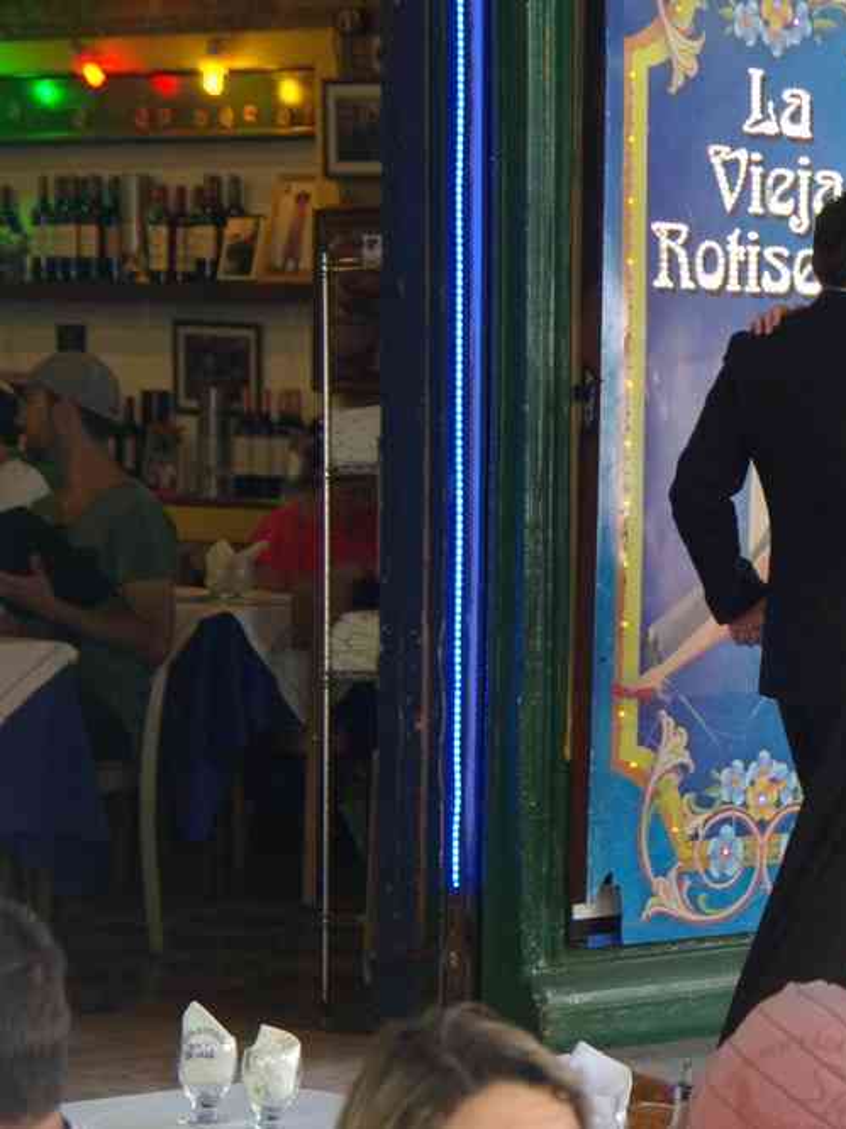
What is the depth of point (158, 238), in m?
13.26
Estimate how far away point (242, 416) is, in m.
12.91
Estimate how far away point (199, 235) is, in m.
13.46
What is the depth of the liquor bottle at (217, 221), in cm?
1320.0
